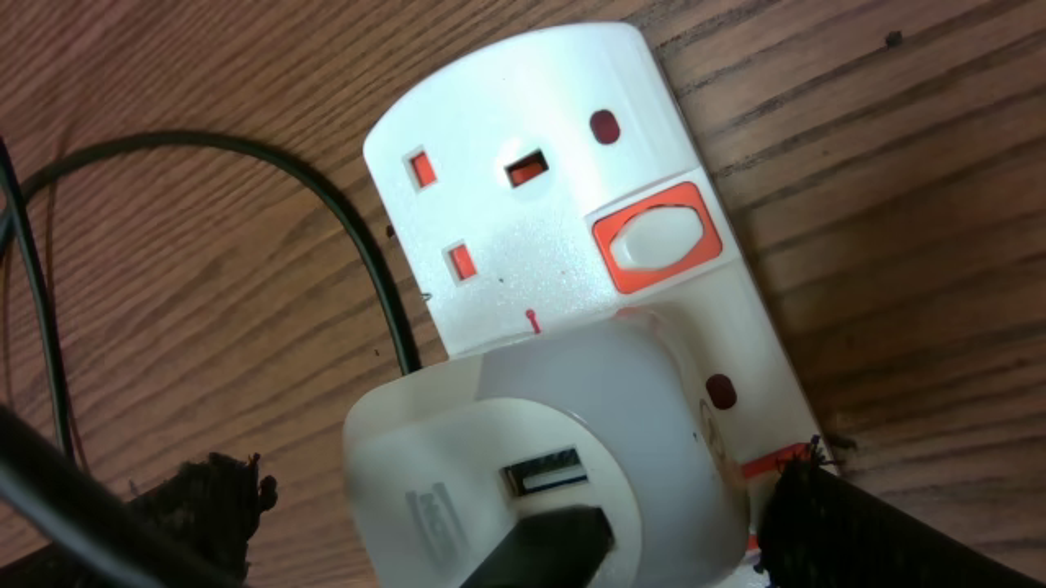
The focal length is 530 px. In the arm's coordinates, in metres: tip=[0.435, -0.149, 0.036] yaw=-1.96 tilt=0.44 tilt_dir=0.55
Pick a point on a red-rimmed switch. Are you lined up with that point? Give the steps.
Red-rimmed switch: pixel (656, 240)
Where the gripper would land: (516, 486)
Error right in the picture: about 0.020 m
Error up in the picture: about 0.043 m
Picture right, in the arm's axes = (cos(yaw), sin(yaw)) = (cos(-1.96), sin(-1.96)) = (-0.379, -0.925)
Picture up, in the arm's axes = (-sin(yaw), cos(yaw)) = (0.925, -0.379)
Move = error right * picture right + error up * picture up = 0.020 * (-0.379, -0.925) + 0.043 * (0.925, -0.379) = (0.032, -0.035) m
Goal = tip + move = (0.435, -0.149) + (0.032, -0.035) = (0.467, -0.184) m
Length of the move = sqrt(0.032^2 + (-0.035)^2) = 0.047 m
Lined up (within 0.02 m)? 0.047 >= 0.02, so no
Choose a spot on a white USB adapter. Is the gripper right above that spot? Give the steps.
White USB adapter: pixel (540, 449)
Where the gripper would land: (516, 486)
Error right in the picture: about 0.009 m
Error up in the picture: about 0.015 m
Picture right, in the arm's axes = (cos(yaw), sin(yaw)) = (cos(-1.96), sin(-1.96)) = (-0.379, -0.925)
Picture up, in the arm's axes = (-sin(yaw), cos(yaw)) = (0.925, -0.379)
Move = error right * picture right + error up * picture up = 0.009 * (-0.379, -0.925) + 0.015 * (0.925, -0.379) = (0.010, -0.014) m
Goal = tip + move = (0.435, -0.149) + (0.010, -0.014) = (0.445, -0.163) m
Length of the move = sqrt(0.010^2 + (-0.014)^2) = 0.017 m
Lined up (within 0.02 m)? 0.017 < 0.02, so yes
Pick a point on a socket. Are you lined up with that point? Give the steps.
Socket: pixel (523, 213)
Where the gripper would land: (516, 486)
Error right in the picture: about -0.006 m
Error up in the picture: about 0.047 m
Picture right, in the arm's axes = (cos(yaw), sin(yaw)) = (cos(-1.96), sin(-1.96)) = (-0.379, -0.925)
Picture up, in the arm's axes = (-sin(yaw), cos(yaw)) = (0.925, -0.379)
Move = error right * picture right + error up * picture up = -0.006 * (-0.379, -0.925) + 0.047 * (0.925, -0.379) = (0.046, -0.012) m
Goal = tip + move = (0.435, -0.149) + (0.046, -0.012) = (0.481, -0.161) m
Length of the move = sqrt(0.046^2 + (-0.012)^2) = 0.048 m
Lined up (within 0.02 m)? 0.048 >= 0.02, so no
